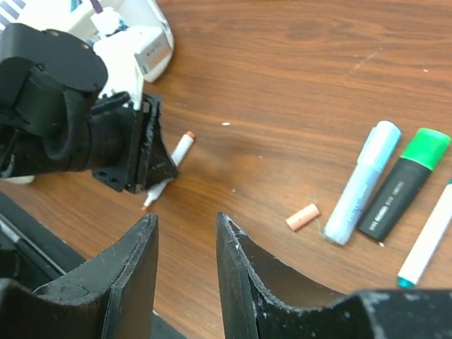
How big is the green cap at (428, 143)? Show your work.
Real span ≈ 3.1 cm
Edges: (417, 162), (437, 131)
Apparent span = √((437 - 417)² + (162 - 131)²) = 37 px
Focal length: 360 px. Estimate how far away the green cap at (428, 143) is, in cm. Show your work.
Distance from the camera = focal length × real span / apparent span = 360 × 3.1 / 37 = 30.2 cm
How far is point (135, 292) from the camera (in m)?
0.093
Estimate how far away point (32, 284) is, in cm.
47.9
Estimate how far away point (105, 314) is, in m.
0.062
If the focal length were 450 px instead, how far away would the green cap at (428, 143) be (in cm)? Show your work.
Distance from the camera = focal length × real span / apparent span = 450 × 3.1 / 37 = 37.7 cm
